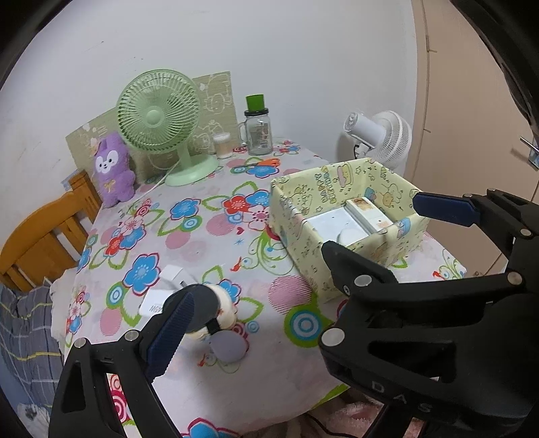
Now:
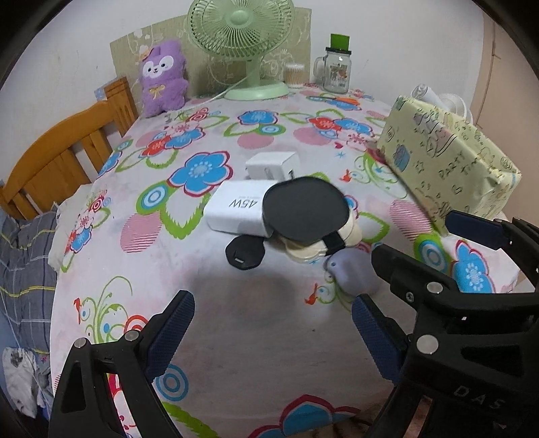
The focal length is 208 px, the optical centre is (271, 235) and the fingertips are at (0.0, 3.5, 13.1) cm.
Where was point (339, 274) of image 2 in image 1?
[214, 349]
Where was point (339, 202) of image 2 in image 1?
[212, 301]
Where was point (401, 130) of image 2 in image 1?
[277, 214]
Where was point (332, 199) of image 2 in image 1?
[207, 300]
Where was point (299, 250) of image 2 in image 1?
[191, 333]
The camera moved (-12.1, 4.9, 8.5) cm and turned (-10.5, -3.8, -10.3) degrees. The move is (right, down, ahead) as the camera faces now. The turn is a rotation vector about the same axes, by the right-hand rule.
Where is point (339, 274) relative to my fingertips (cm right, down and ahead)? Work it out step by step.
Match in image 1: (214, 349)
Lens distortion: too large to triangulate
Depth ≈ 14.4 cm
Right of the camera ≈ 5.0 cm
Down from the camera ≈ 2.8 cm
From the fingertips = (right, down, depth) - fingertips = (5.0, 2.8, 14.4) - (0.0, 3.5, 13.1) = (5.0, -0.7, 1.3) cm
Between the fingers? maybe
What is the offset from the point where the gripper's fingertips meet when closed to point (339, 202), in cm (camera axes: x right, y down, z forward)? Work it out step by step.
Match in image 1: (212, 301)
Lens distortion: too large to triangulate
Depth ≈ 16.3 cm
Right of the camera ≈ 5.5 cm
Down from the camera ≈ -2.7 cm
From the fingertips = (right, down, depth) - fingertips = (5.5, -2.7, 16.3) - (0.0, 3.5, 13.1) = (5.5, -6.2, 3.2) cm
Between the fingers? no
